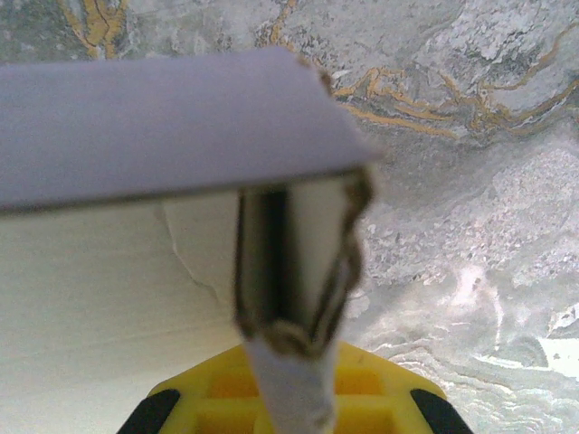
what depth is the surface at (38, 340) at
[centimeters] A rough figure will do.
Estimated at 11 cm.
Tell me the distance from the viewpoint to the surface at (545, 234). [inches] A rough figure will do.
I'd say 5 in.
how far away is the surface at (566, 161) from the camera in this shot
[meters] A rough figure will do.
It's roughly 0.13 m from the lens.
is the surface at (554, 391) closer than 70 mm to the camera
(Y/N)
N
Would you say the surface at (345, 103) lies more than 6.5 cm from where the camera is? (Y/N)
Y
